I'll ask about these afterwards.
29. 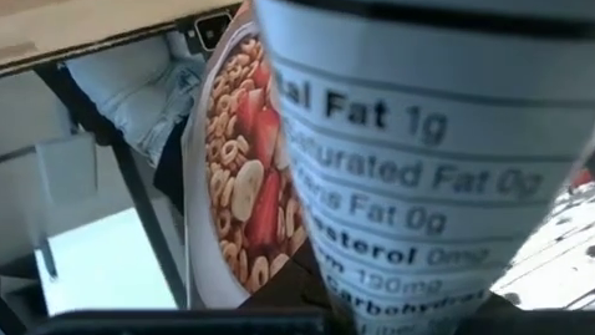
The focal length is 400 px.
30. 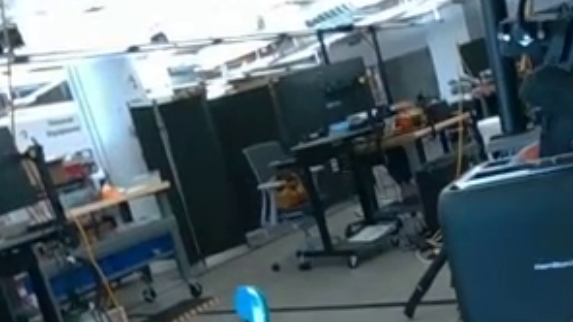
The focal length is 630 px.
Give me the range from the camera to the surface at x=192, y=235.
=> In this image, the depth of the surface at x=192, y=235 is roughly 5.26 metres.
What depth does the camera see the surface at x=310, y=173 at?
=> From where the picture was taken, the surface at x=310, y=173 is about 4.62 metres away.
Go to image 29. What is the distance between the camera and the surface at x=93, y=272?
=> The camera is separated from the surface at x=93, y=272 by 2.81 metres.
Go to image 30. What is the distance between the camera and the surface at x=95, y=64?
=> The distance between the camera and the surface at x=95, y=64 comes out to 5.52 metres.
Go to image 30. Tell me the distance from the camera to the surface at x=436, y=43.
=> As far as I can tell, the surface at x=436, y=43 is 5.42 metres from the camera.
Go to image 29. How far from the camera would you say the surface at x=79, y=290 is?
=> In camera coordinates, the surface at x=79, y=290 has a depth of 2.79 metres.
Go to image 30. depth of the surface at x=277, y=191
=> The z-distance from the camera to the surface at x=277, y=191 is 5.07 metres.
